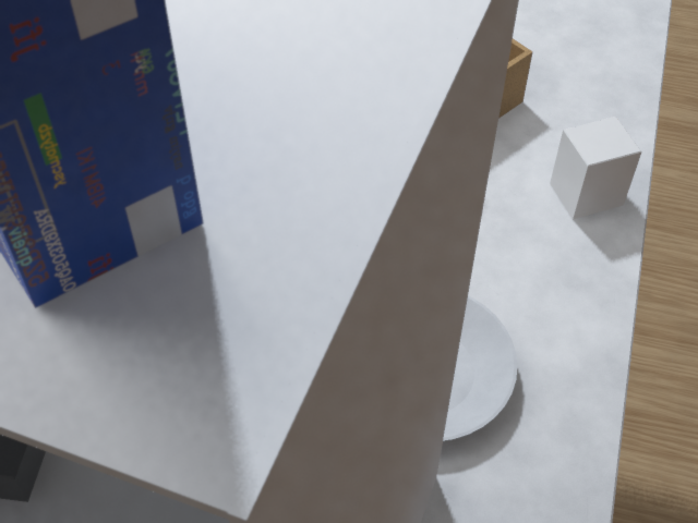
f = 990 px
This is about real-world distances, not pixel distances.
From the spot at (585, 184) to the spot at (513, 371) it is 22.2 centimetres.
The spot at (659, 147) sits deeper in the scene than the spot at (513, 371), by 142.8 centimetres.
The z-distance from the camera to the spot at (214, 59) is 36.1 centimetres.
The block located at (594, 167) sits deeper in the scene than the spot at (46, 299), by 69.0 centimetres.
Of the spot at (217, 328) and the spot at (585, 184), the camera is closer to the spot at (217, 328).
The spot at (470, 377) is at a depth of 91.9 centimetres.
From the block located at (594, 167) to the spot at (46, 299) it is 77.3 centimetres.
